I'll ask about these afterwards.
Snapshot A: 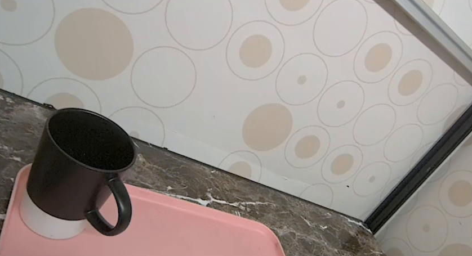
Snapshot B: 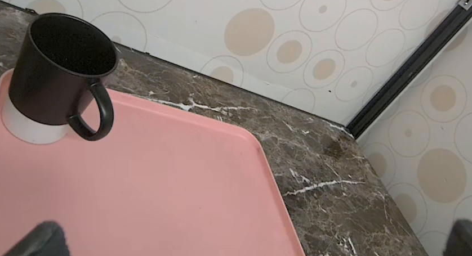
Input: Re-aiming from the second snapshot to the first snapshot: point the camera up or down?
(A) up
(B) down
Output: A
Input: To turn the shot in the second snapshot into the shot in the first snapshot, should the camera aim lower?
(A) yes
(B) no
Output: B
